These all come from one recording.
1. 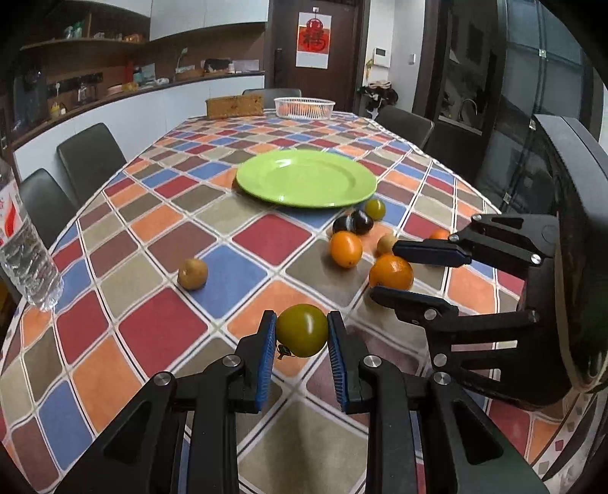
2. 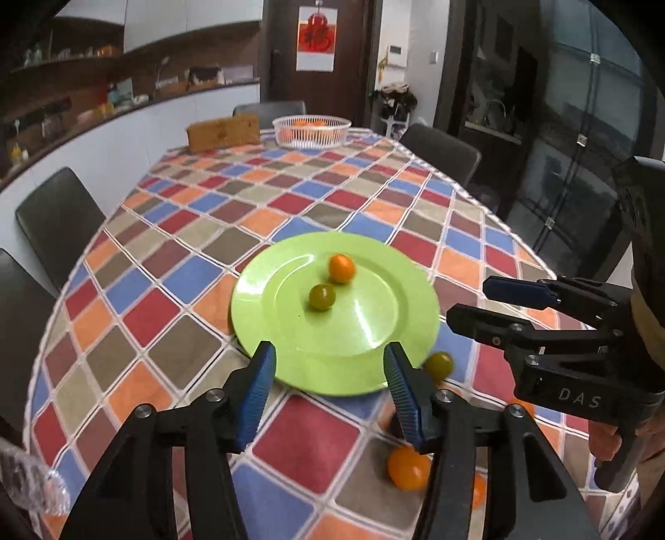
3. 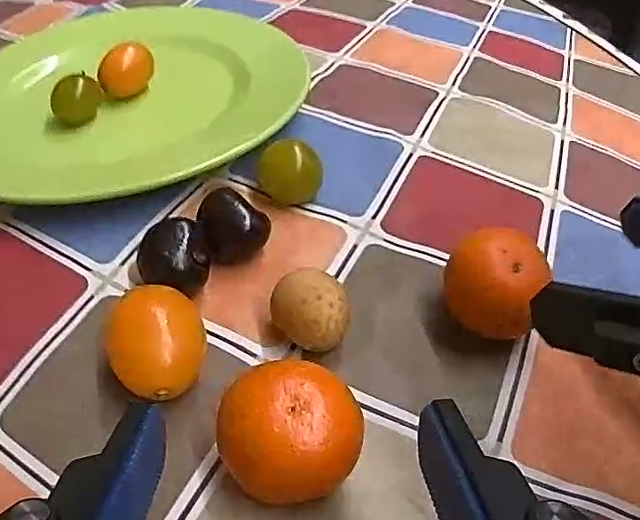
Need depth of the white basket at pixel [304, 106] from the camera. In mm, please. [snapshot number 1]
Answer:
777
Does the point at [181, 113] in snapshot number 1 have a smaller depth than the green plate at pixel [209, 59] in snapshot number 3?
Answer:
no
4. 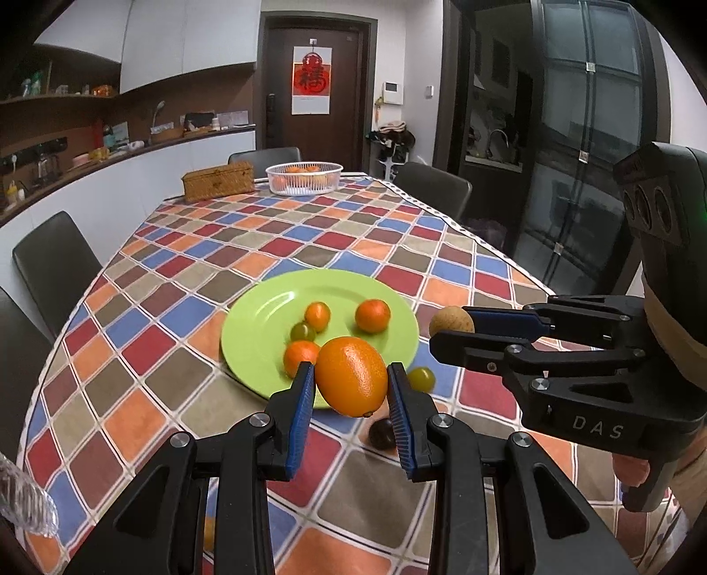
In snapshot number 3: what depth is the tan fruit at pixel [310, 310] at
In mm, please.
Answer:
173
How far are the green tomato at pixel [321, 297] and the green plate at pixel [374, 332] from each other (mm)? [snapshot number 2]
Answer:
64
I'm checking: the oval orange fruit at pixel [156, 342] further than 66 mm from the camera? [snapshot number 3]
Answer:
yes
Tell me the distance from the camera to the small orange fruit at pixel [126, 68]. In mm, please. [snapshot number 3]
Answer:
273
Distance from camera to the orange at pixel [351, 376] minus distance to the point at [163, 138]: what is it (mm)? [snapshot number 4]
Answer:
-1245
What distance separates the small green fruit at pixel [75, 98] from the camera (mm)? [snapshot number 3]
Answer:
255
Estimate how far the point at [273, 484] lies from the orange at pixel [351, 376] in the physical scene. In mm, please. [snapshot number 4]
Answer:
141
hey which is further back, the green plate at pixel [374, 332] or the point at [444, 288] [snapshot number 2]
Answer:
point at [444, 288]
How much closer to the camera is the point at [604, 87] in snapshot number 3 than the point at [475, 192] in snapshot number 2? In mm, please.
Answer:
1531
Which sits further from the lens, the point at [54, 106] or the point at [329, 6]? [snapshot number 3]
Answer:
point at [329, 6]
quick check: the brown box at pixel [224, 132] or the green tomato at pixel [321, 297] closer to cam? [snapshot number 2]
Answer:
green tomato
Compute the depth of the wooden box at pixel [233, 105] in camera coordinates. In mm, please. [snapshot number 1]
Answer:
816
